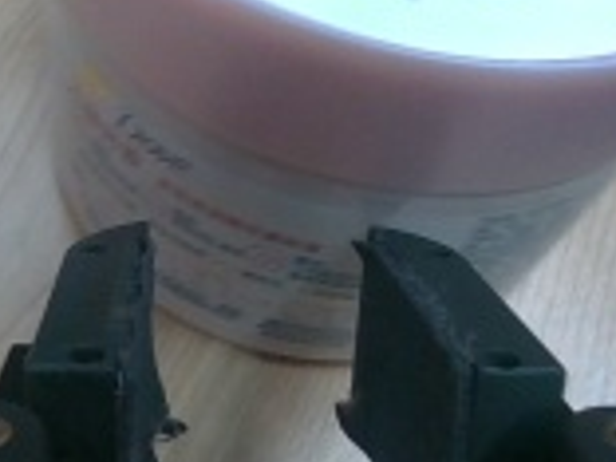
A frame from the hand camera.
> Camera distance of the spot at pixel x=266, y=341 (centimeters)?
13.5
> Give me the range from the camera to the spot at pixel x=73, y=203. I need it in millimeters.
139
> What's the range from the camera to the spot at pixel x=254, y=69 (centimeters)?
8.5
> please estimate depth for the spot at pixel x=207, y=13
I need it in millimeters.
82
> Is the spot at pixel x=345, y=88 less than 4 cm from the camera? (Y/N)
N
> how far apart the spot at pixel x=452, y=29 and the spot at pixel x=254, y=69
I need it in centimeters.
1.9
